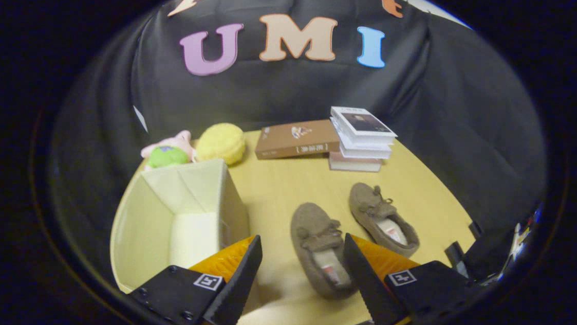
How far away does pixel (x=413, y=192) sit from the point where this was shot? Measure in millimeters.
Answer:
404 mm
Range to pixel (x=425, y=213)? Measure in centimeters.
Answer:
33.2 cm
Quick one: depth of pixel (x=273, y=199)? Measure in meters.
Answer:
0.404 m
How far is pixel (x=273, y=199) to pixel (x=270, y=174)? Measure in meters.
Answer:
0.101 m
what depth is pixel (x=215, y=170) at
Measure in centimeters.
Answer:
28.5 cm
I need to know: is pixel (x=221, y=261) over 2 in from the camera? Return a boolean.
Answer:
True
